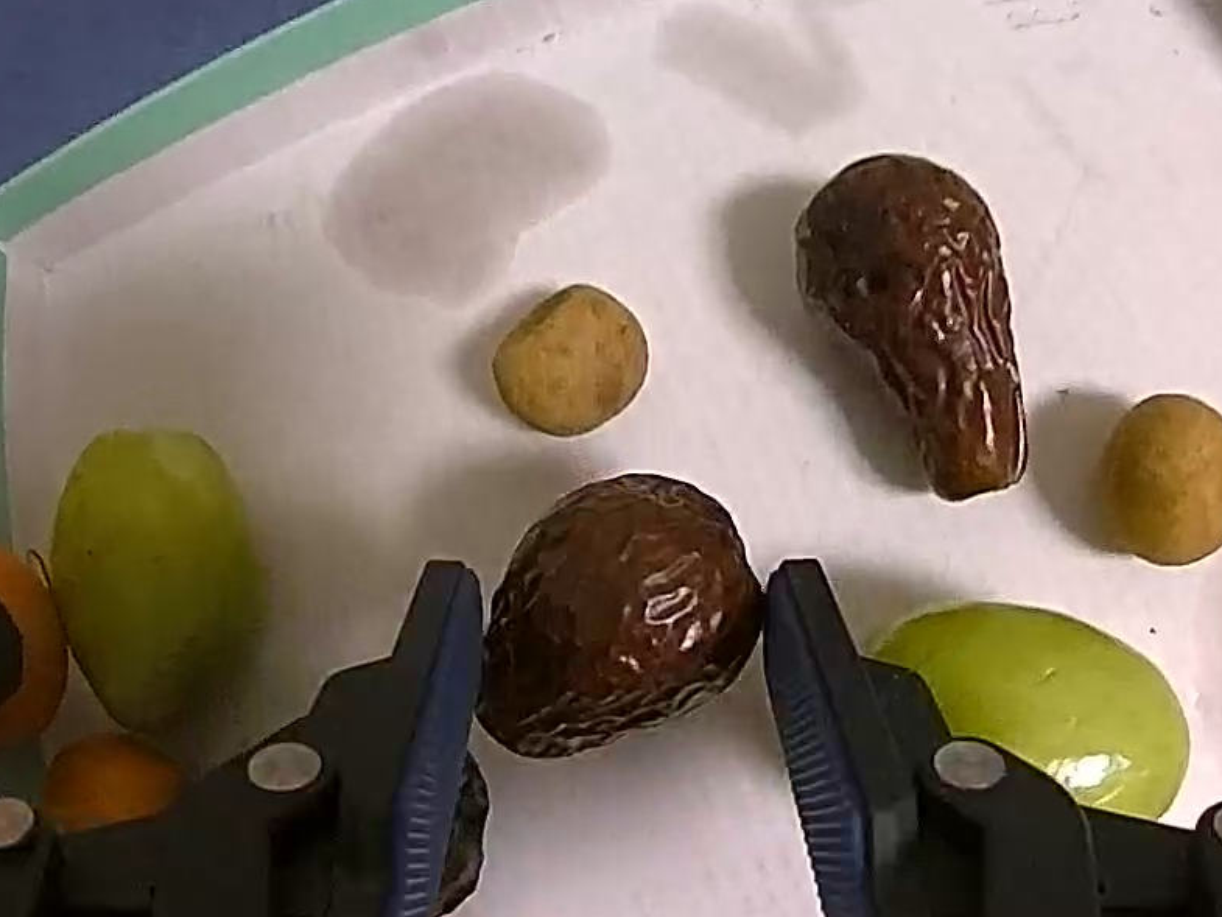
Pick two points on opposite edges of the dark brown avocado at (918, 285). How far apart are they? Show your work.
True size: about 5.0 cm
Edges: (841, 172), (1026, 445)
Apparent size = sqrt((1026 - 841)^2 + (445 - 172)^2) = 330 px
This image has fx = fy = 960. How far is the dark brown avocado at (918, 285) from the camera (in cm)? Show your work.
Distance from the camera = focal length * true size / apparent size = 960 * 5.0 / 330 = 14.5 cm
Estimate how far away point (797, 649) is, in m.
0.100
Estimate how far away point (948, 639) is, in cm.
11.4
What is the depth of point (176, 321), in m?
0.191
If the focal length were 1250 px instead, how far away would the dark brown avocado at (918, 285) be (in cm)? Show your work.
Distance from the camera = focal length * true size / apparent size = 1250 * 5.0 / 330 = 18.9 cm
